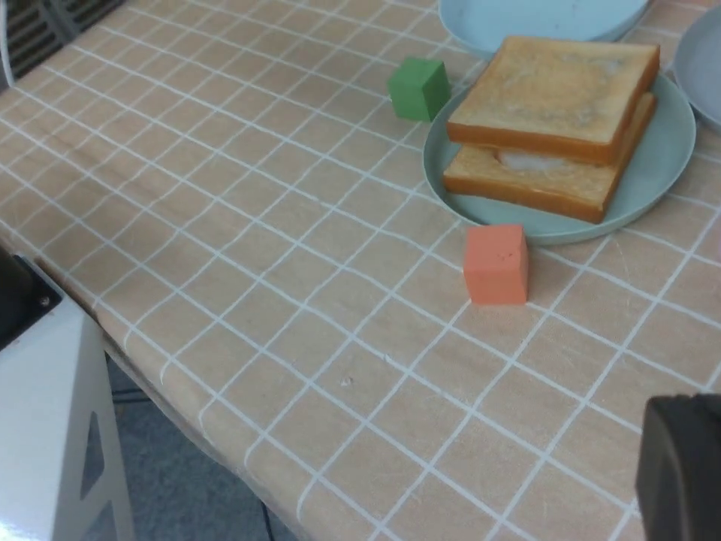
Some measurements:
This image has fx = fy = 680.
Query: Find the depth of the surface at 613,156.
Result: 425 mm
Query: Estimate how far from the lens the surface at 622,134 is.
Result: 434 mm
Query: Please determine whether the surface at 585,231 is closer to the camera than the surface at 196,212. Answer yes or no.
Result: yes
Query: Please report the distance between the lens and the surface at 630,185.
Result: 448 mm
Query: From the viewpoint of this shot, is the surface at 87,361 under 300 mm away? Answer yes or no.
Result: no
